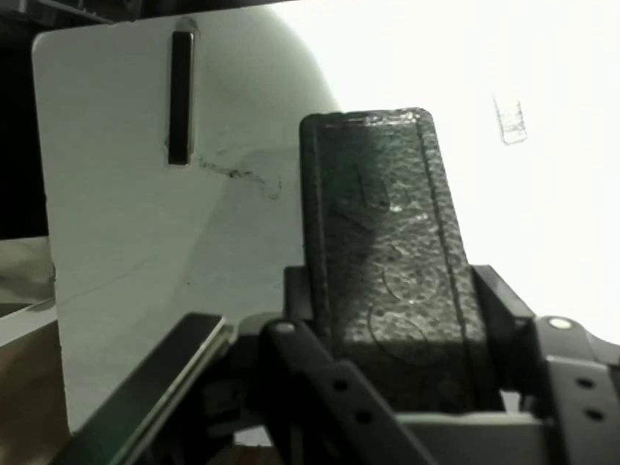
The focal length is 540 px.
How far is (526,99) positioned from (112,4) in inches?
8.02

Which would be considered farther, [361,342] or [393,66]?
[393,66]

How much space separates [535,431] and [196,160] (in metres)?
0.191

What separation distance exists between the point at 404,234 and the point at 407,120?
0.153 feet

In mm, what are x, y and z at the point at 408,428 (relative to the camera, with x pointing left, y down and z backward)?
(-16, 33, -89)

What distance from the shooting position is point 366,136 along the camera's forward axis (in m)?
0.186

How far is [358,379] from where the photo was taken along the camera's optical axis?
9.7 centimetres

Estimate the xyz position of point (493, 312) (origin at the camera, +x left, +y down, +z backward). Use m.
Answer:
(-0.050, 0.022, -0.147)

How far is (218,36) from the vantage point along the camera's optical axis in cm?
24.1

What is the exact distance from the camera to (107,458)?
0.268ft

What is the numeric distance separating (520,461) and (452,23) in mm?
185

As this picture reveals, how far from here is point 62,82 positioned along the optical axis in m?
0.258

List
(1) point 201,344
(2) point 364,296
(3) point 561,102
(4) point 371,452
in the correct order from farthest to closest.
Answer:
(3) point 561,102
(2) point 364,296
(1) point 201,344
(4) point 371,452

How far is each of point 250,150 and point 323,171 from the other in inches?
2.82

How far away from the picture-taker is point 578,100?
0.216 m

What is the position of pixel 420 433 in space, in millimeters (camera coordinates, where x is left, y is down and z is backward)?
(-18, 34, -89)

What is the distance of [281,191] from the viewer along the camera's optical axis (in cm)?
24.0

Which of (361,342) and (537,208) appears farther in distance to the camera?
(537,208)

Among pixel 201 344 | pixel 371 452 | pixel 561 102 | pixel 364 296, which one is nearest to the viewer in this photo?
pixel 371 452

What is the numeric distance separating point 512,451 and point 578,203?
15.7 centimetres

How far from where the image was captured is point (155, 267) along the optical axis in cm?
25.3

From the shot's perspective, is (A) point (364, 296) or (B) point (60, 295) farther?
(B) point (60, 295)

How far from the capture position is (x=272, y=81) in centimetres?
23.8
